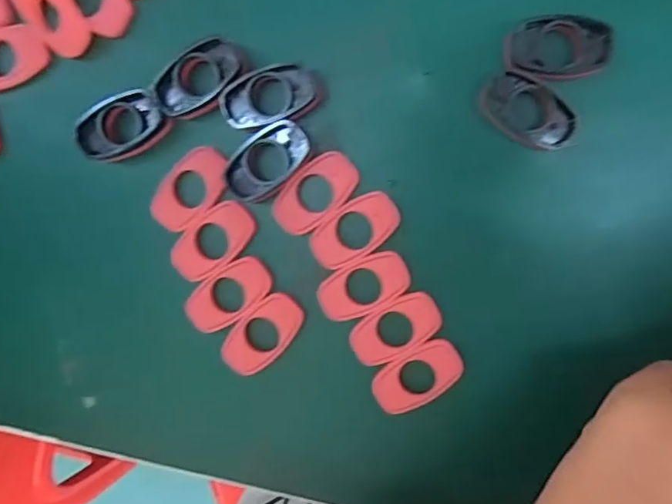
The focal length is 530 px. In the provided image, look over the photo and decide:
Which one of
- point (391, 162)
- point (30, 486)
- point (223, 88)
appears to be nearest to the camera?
point (223, 88)

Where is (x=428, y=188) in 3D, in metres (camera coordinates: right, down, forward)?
(0.057, -0.039, 0.314)

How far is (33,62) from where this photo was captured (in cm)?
19.4

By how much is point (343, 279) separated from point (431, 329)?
0.035 metres

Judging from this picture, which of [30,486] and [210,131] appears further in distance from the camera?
[30,486]

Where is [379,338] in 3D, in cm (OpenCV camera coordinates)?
(1.6, 3.0, 18.8)

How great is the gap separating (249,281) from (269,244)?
0.049 feet

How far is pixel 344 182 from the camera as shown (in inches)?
7.22

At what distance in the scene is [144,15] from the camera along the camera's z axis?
19.1 centimetres

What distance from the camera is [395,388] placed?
0.189 metres

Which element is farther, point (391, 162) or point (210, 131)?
point (391, 162)

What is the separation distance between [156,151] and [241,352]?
3.11 inches

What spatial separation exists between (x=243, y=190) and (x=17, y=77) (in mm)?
93

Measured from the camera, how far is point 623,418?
0.137 meters

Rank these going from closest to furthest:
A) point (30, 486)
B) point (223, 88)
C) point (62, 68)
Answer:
1. point (223, 88)
2. point (62, 68)
3. point (30, 486)

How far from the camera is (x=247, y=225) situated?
0.192 meters

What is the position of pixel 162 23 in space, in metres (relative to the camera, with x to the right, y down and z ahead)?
(-0.062, -0.083, 0.193)

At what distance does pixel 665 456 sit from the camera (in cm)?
12.7

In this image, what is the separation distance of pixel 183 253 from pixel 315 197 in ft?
0.167

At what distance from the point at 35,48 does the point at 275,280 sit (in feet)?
0.385

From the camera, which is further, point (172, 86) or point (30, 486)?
point (30, 486)

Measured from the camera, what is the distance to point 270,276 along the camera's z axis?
194 mm

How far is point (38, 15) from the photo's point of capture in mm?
189
